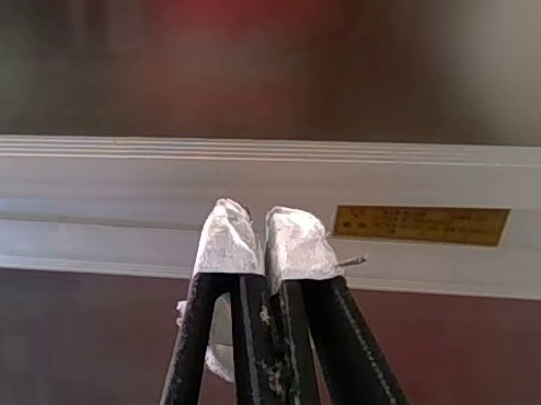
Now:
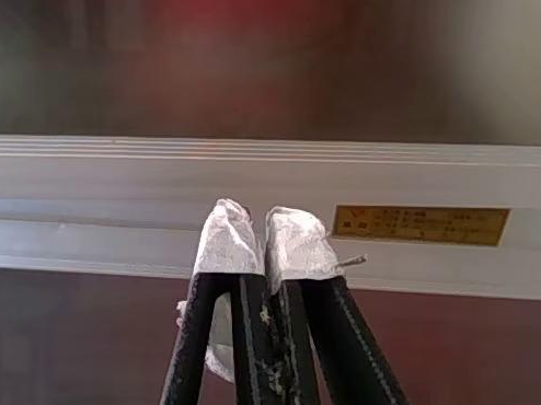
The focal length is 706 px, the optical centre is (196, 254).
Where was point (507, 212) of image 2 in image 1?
[507, 213]
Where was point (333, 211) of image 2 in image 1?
[334, 211]
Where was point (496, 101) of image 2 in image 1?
[496, 101]
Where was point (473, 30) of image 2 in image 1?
[473, 30]
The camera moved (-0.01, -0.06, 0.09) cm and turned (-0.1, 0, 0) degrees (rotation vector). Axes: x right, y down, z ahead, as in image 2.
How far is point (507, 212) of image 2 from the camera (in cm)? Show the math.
Match in image 1: (507, 213)
Lens distortion: small
With the camera's turn undone = (507, 213) rotated by (0.1, 0, 0) degrees = (507, 212)
Shift in x = 507 − 507 = 0 px, too small to triangulate
Depth by eye ≈ 35.0 cm
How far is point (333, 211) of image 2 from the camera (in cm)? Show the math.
Match in image 1: (334, 211)
Lens distortion: small
With the camera's turn undone = (334, 211) rotated by (0.1, 0, 0) degrees = (334, 210)
Shift in x = 334 − 333 = 1 px, too small to triangulate
Depth by eye ≈ 36.0 cm
